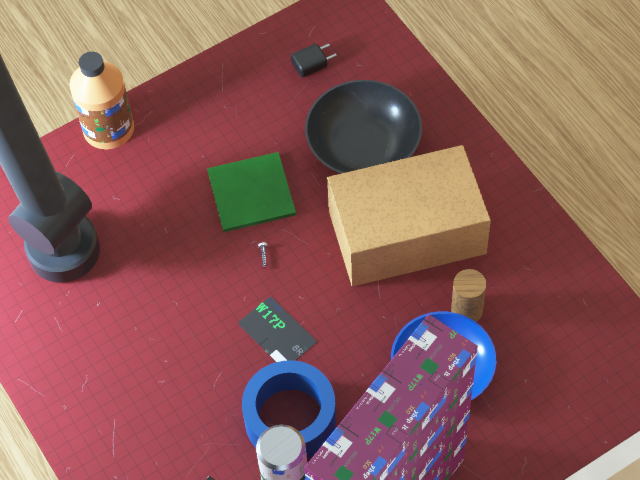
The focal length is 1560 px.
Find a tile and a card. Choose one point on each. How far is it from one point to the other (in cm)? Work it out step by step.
Tile: at (251, 192), depth ≈ 198.4 cm
Card: at (277, 331), depth ≈ 189.2 cm
Difference in the image plane ≈ 17.5 cm
Depth difference = 198.4 - 189.2 = 9.2 cm
Distance = √(difference in the image plane² + depth difference²) = √(17.5² + 9.2²) = 19.8 cm
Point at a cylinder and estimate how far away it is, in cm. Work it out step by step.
Pixel: (469, 294)
Edge pixels: (465, 315), (471, 269)
Apparent size = √((471 - 465)² + (315 - 269)²) = 46 px
True size ≈ 5.7 cm
Distance = focal length · true size / apparent size = 1560 · 5.7 / 46 = 193.3 cm
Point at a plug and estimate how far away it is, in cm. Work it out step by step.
Pixel: (310, 59)
Edge pixels: (308, 46), (319, 69)
Apparent size = √((319 - 308)² + (69 - 46)²) = 25 px
True size ≈ 3.5 cm
Distance = focal length · true size / apparent size = 1560 · 3.5 / 25 = 218.4 cm
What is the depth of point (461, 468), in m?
1.797
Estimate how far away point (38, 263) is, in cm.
191.2
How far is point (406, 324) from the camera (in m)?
1.862
